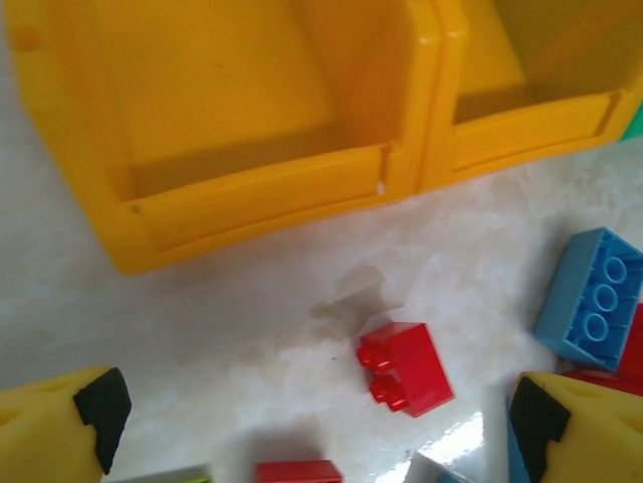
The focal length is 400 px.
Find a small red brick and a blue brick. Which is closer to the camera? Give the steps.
Small red brick: at (404, 367), depth ~ 15.3 cm
Blue brick: at (593, 296), depth ~ 18.8 cm
Comparison: 15.3 < 18.8
Closer to the camera: small red brick
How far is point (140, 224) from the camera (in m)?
0.125
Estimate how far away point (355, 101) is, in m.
0.181
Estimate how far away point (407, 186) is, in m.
0.160
